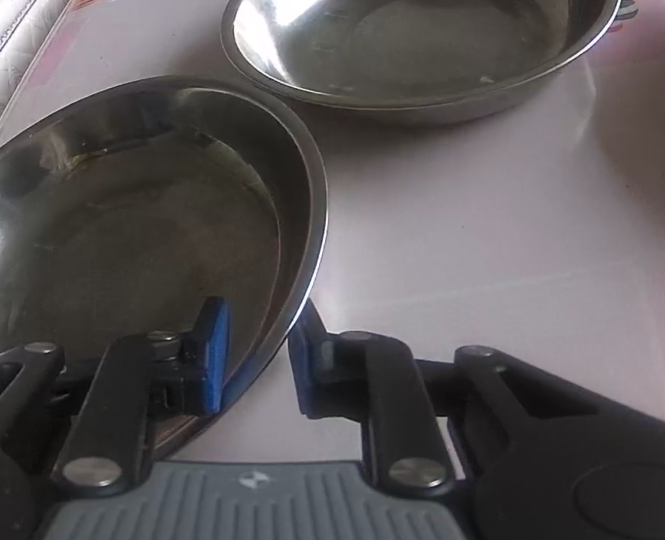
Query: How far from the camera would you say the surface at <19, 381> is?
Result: 7.5 cm or so.
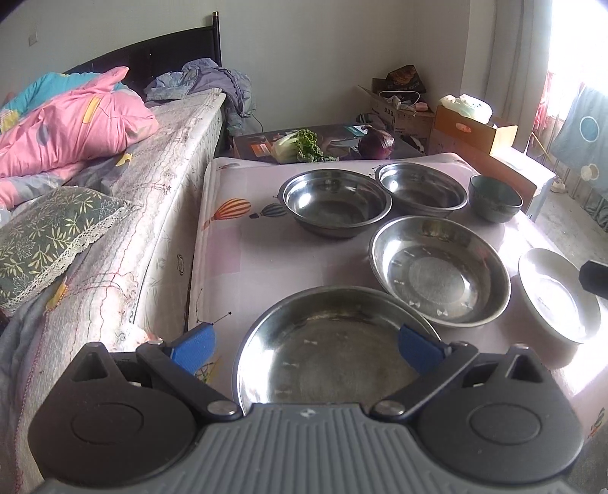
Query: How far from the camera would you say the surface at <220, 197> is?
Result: 50.7 cm or so.
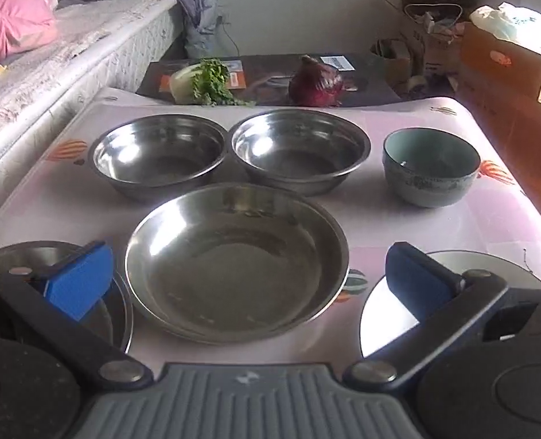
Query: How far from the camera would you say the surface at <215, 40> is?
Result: 193.6 cm or so.
